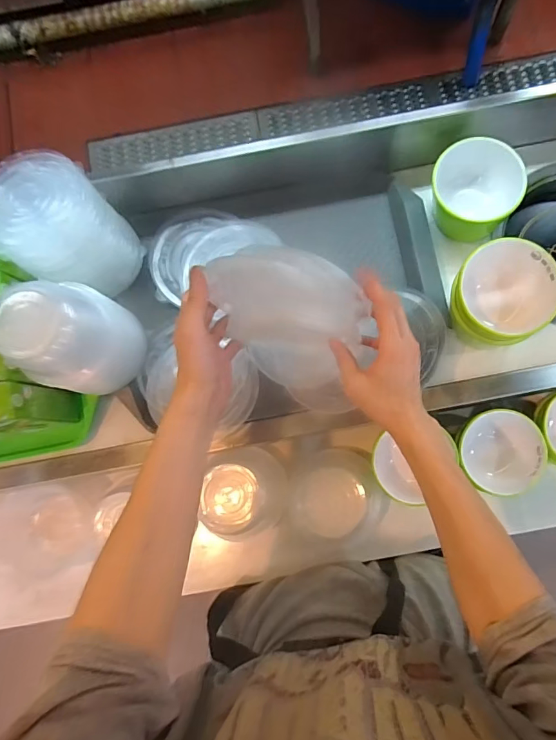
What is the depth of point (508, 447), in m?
0.553
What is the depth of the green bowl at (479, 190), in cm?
54.6
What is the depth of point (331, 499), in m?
0.574
